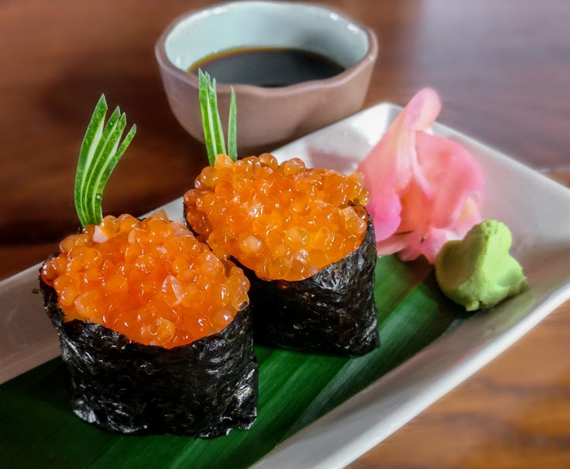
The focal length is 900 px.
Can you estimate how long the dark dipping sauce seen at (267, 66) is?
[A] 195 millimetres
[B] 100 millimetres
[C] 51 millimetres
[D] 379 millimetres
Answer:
[C]
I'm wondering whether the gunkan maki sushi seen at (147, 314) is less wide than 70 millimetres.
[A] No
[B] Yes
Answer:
[B]
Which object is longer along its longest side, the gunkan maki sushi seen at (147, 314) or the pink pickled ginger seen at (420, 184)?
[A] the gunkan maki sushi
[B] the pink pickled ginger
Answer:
[A]
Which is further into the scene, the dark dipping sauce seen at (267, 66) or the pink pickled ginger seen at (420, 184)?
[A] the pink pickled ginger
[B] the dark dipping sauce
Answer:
[B]
